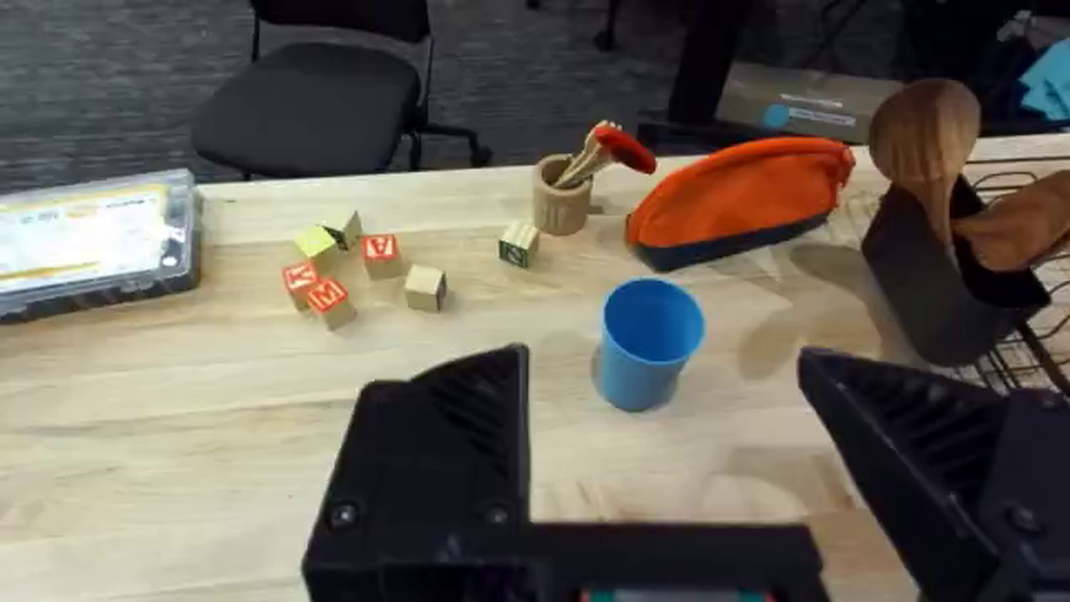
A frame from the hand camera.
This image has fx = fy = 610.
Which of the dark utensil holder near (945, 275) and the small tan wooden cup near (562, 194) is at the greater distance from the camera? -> the small tan wooden cup
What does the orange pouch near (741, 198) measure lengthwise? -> roughly 232mm
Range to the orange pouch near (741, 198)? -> roughly 584mm
